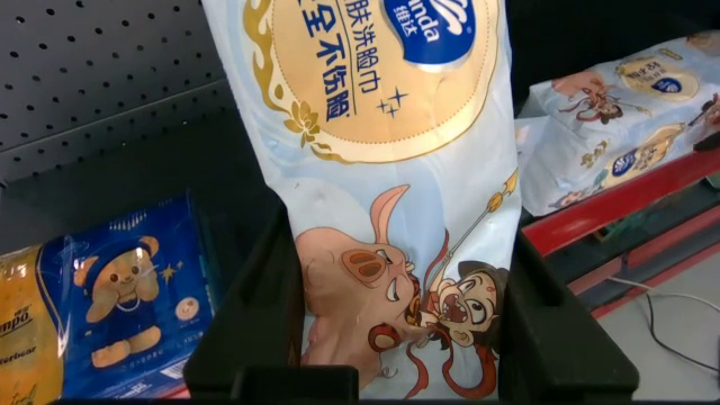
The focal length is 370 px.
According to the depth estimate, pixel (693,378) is 42.1 in from the camera.
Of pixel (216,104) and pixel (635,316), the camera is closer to pixel (216,104).
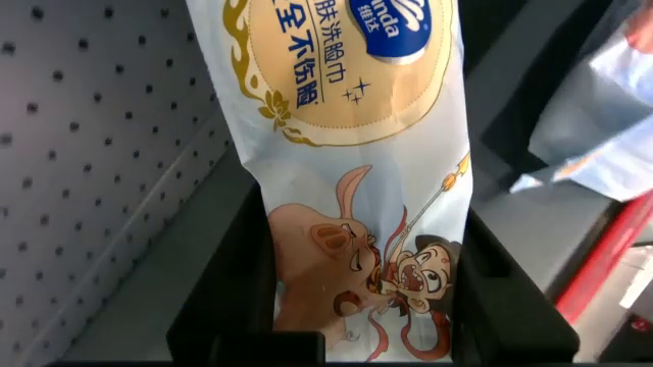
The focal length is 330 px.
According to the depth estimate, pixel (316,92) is 3.6 in from the camera.
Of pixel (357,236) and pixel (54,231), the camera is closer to pixel (357,236).
